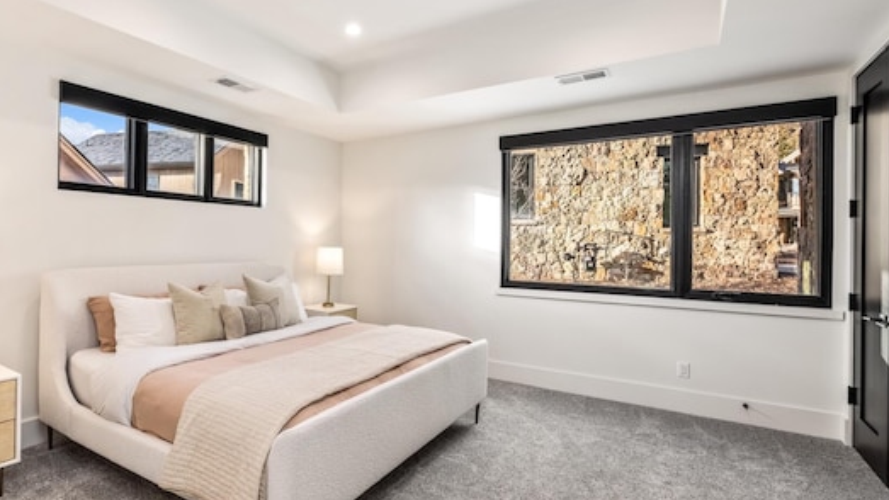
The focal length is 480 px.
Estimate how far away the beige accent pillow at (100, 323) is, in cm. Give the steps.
Opposite edges: (96, 296), (113, 352)
Actual size ≈ 35.8 cm
Size in the image = sqrt((113 - 96)^2 + (352 - 296)^2) = 59 px
Depth = focal length * actual size / size in the image = 480 * 35.8 / 59 = 291.3 cm
